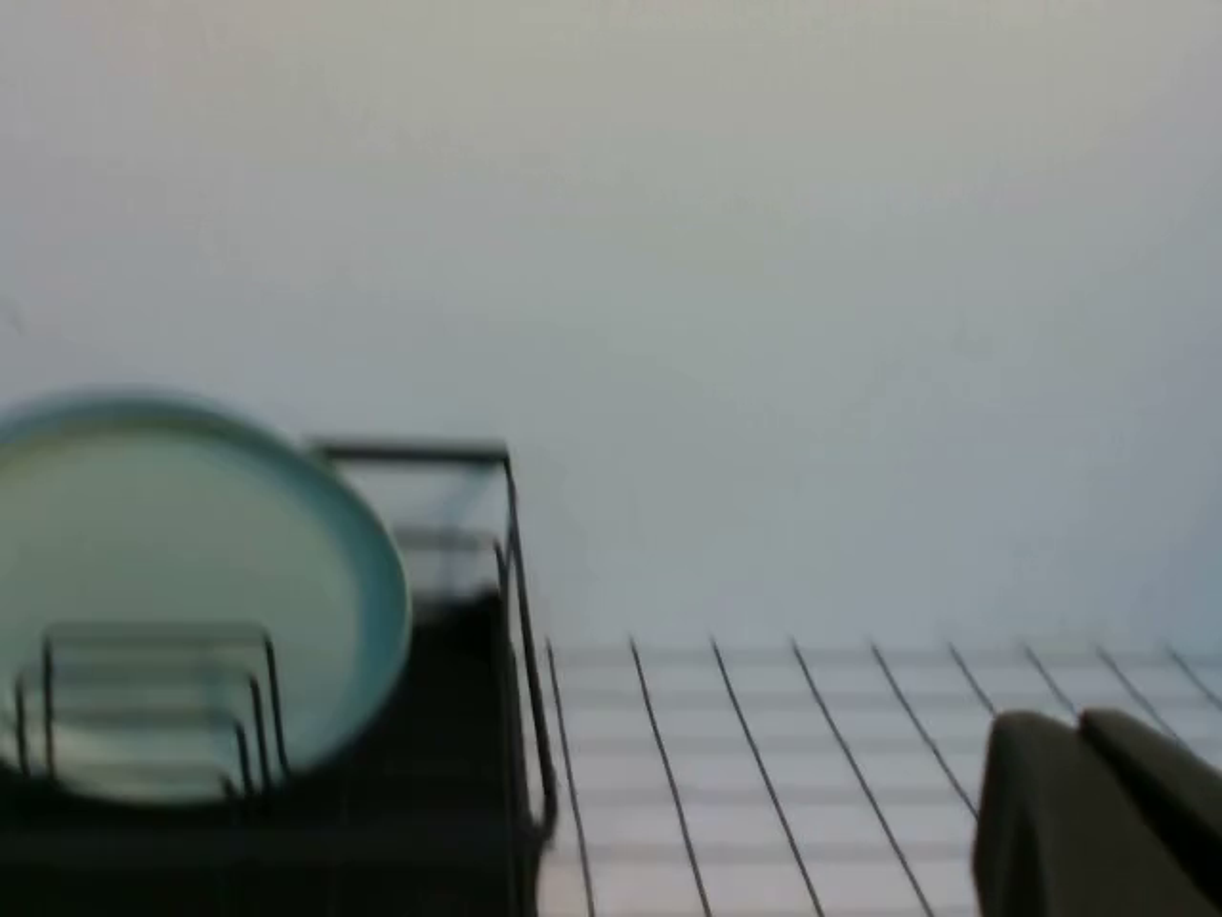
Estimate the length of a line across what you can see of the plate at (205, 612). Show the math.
Actual span ≈ 16.1 cm
Opposite edges: (205, 405), (205, 801)
Apparent span = 801 − 405 = 396 px
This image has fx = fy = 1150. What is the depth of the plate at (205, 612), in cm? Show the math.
Distance from the camera = focal length × actual span ÷ apparent span = 1150 × 16.1 ÷ 396 = 46.8 cm
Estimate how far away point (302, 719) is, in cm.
48.7
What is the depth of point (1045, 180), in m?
0.55
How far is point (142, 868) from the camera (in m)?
0.43
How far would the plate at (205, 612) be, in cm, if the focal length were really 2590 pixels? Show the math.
Distance from the camera = focal length × actual span ÷ apparent span = 2590 × 16.1 ÷ 396 = 105.3 cm
